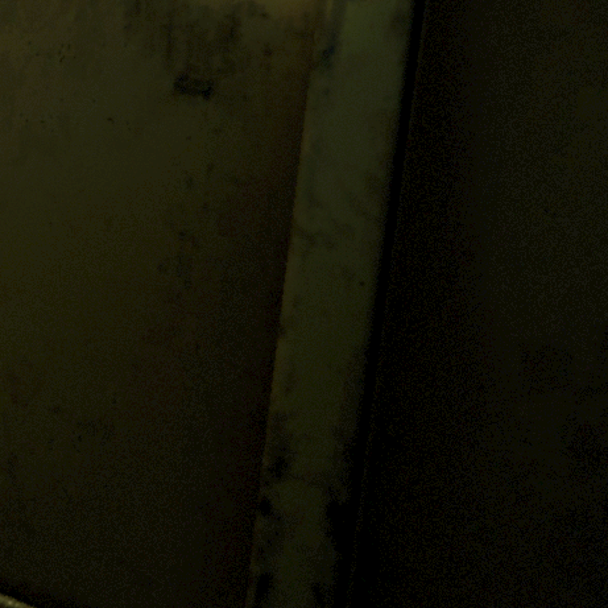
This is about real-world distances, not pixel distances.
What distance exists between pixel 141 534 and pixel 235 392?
0.33 m

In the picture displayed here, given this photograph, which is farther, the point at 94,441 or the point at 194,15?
the point at 94,441

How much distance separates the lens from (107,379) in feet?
2.72

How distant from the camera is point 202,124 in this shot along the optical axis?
28.8 inches

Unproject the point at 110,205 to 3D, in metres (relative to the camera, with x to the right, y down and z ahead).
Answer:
(-0.35, -0.18, 0.81)

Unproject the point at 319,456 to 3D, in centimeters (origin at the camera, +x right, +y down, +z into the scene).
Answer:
(3, 21, 61)

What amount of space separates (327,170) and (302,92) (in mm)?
181

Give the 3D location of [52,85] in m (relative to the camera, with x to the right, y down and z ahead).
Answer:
(-0.47, -0.42, 0.84)

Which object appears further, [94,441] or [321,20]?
[94,441]

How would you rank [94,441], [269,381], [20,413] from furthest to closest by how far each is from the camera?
[20,413]
[94,441]
[269,381]

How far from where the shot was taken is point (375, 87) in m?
0.55

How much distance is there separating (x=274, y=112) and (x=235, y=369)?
43 centimetres

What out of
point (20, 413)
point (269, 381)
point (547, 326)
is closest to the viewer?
point (547, 326)

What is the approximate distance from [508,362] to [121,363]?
664 mm

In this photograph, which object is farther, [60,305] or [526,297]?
[60,305]

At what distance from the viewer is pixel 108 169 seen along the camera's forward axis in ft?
2.63

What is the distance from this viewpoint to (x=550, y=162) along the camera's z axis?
55cm

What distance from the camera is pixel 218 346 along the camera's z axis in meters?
0.75

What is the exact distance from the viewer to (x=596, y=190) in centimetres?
53

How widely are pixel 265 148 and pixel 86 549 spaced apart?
2.66 feet

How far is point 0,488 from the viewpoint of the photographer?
93 cm

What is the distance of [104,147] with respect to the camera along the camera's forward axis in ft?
2.63

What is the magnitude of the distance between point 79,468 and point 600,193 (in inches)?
39.3
